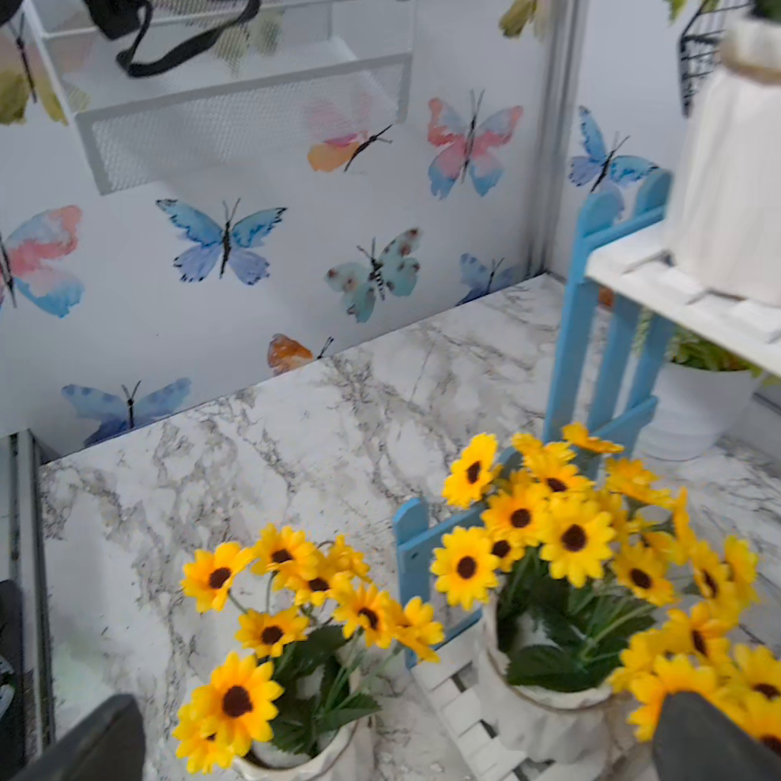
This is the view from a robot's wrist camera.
Left/right offset of the sunflower pot seen at (550, 726) with respect to the end effector, in inches? Just the number. Use signs: + is right. Answer: +3.5
How far from the camera would you say the sunflower pot seen at (550, 726) is, in inches? Just the number. Answer: 11.6
